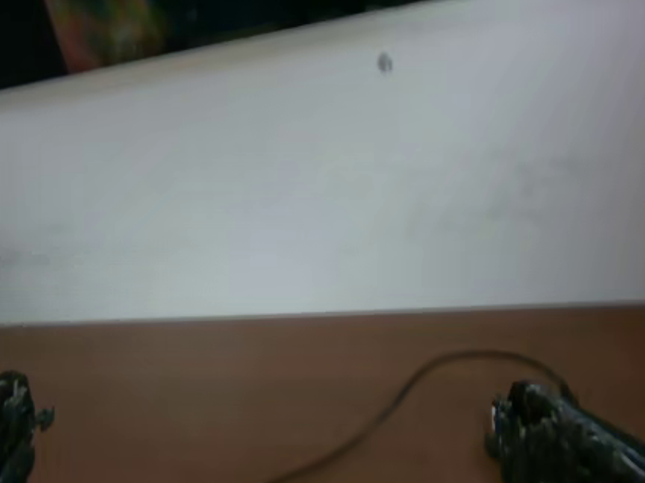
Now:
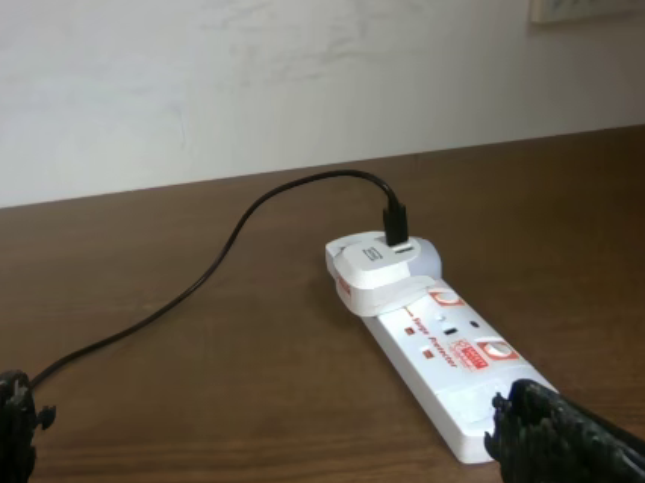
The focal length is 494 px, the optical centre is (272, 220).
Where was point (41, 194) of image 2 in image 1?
[226, 310]
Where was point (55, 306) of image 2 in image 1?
[246, 428]
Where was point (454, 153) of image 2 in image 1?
[626, 310]
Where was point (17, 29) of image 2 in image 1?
[227, 183]
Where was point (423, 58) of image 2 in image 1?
[591, 218]
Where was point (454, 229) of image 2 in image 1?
[630, 405]
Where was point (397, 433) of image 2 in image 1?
out of view
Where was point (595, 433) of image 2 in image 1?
on the gripper
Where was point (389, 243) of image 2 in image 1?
hidden
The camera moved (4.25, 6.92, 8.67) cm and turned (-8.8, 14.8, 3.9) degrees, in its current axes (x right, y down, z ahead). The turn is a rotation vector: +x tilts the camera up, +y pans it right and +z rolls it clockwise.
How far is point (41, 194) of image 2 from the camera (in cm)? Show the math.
Same point in image 1: (226, 310)
Lens distortion: small
Corrected for the turn = (226, 310) rotated by (8.8, -14.8, -3.9) degrees = (97, 243)
Parallax in x = 97 - 41 = 56 px
Pixels from centre = 97 - 272 = -175 px
Depth = (focal length · move right - pixels from centre · move ahead) / parallax = (494 · 4.25 - (-175) · 8.67) / 56 = (2099.5 - (-1517.25)) / 56 = 3616.75 / 56 = 64.6 cm
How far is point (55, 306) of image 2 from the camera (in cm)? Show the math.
Same point in image 1: (246, 428)
Lens distortion: small
Corrected for the turn = (246, 428) rotated by (8.8, -14.8, -3.9) degrees = (130, 356)
Parallax in x = 130 - 55 = 75 px
Pixels from centre = 130 - 272 = -142 px
Depth = (focal length · move right - pixels from centre · move ahead) / parallax = (494 · 4.25 - (-142) · 8.67) / 75 = (2099.5 - (-1231.14)) / 75 = 3330.64 / 75 = 44.4 cm
